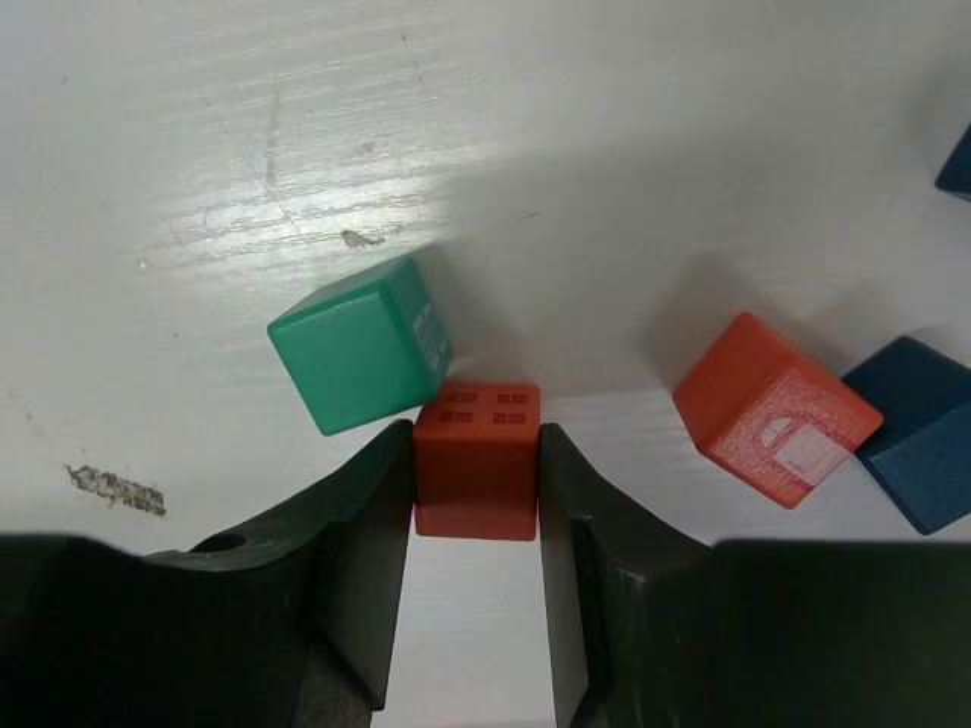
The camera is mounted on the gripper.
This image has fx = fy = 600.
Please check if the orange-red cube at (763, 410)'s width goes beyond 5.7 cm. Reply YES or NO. NO
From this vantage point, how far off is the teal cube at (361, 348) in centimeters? 12.9
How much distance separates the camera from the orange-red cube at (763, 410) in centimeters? 12.7
